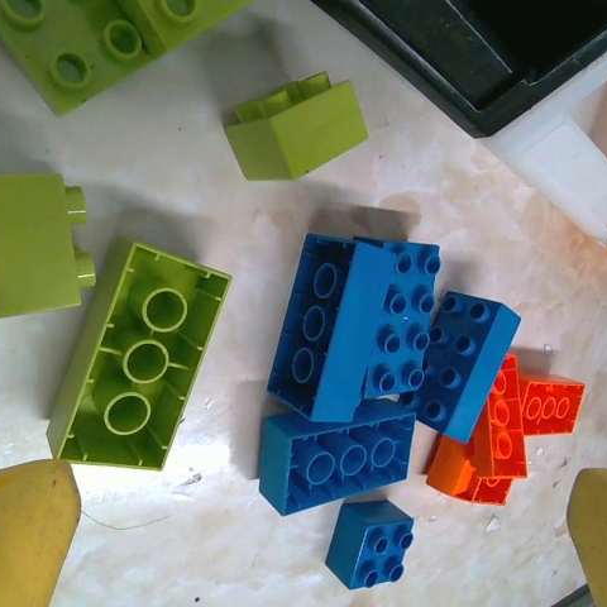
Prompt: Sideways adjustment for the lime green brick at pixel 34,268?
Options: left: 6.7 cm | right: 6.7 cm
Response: left: 6.7 cm

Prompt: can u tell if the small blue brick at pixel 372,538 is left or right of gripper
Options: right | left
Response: right

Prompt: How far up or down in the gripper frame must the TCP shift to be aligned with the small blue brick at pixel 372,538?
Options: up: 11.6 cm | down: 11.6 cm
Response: down: 11.6 cm

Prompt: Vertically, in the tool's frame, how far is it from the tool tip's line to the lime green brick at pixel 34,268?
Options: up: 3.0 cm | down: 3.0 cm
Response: up: 3.0 cm

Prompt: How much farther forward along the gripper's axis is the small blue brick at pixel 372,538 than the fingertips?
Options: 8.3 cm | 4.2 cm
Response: 8.3 cm

